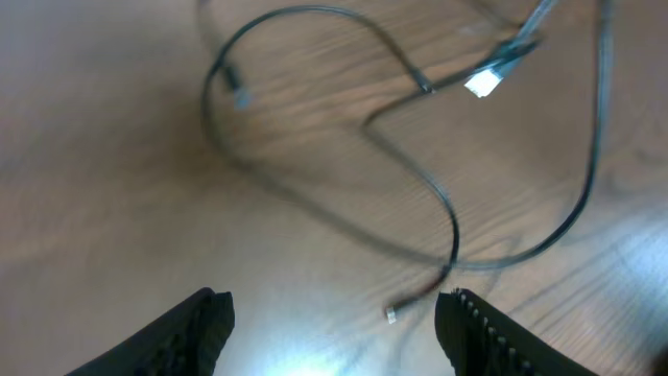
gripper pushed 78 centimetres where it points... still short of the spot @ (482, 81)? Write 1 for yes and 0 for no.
0

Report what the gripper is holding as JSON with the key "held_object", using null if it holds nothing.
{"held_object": null}

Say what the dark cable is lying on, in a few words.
a brown wood-grain surface

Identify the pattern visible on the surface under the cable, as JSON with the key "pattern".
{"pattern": "wood grain"}

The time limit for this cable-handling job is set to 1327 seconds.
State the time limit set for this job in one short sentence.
The time limit is 1327 seconds.

